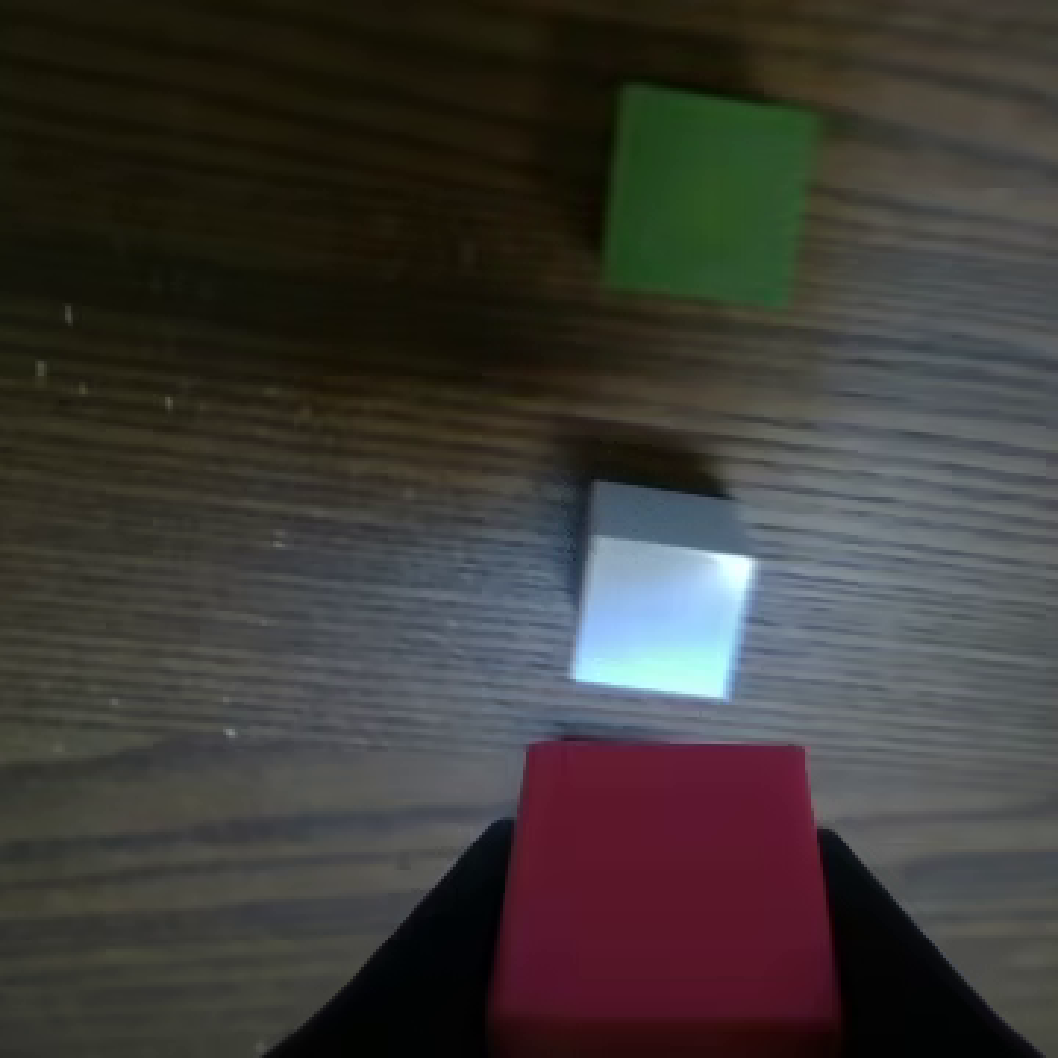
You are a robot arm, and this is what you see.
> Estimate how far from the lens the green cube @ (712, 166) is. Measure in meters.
0.125
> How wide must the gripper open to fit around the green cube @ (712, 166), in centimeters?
2.6
